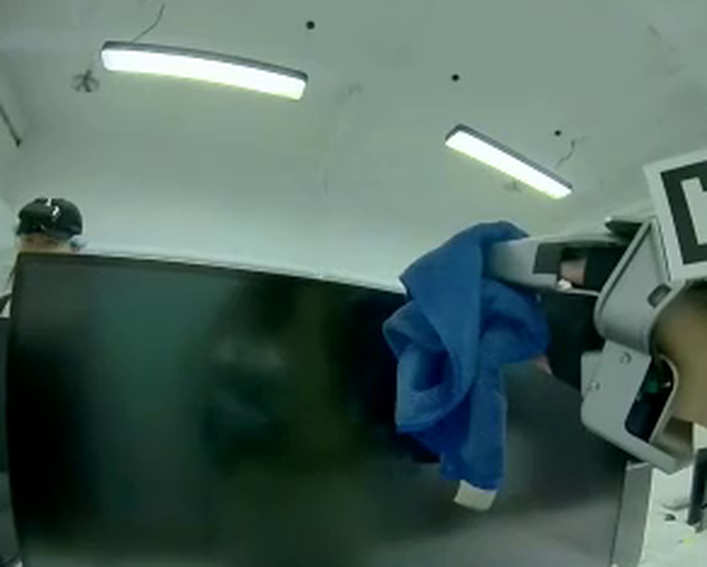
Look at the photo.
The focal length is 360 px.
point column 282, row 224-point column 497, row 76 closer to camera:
point column 497, row 76
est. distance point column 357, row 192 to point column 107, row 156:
7.4 feet
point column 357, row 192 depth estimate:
12.0 feet
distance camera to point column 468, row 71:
8.6 feet
